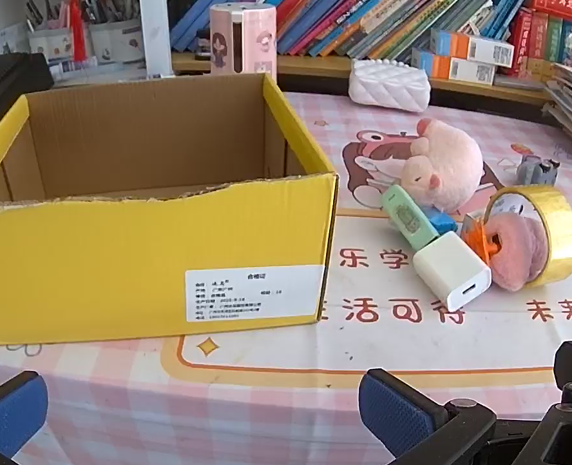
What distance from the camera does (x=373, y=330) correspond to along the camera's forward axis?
1.094 feet

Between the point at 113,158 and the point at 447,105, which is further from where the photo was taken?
the point at 447,105

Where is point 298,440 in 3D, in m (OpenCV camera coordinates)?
(0.011, 0.132, 0.290)

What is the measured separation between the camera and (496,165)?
58.5 cm

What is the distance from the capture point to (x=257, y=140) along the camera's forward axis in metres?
0.47

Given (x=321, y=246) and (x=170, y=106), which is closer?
(x=321, y=246)

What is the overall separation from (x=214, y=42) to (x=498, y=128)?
0.45m

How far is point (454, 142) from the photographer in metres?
0.45

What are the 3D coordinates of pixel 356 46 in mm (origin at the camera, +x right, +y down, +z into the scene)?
(133, -328, 805)

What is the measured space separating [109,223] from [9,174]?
15.9cm

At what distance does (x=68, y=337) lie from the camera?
0.30 m

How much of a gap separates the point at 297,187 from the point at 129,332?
0.15m

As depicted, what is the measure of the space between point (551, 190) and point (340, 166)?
9.77 inches

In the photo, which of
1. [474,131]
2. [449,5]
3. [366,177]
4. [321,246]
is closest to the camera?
[321,246]

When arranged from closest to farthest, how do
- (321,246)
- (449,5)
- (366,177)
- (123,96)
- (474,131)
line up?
(321,246)
(123,96)
(366,177)
(474,131)
(449,5)

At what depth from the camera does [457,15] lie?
0.76 m

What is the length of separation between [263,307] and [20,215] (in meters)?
0.17

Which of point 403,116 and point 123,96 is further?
point 403,116

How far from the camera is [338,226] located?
44.2cm

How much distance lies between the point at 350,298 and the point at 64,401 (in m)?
0.22

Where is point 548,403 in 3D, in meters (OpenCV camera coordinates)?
(0.187, 0.112, 0.284)

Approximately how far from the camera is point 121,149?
458 mm

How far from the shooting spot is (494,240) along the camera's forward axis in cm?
37.2
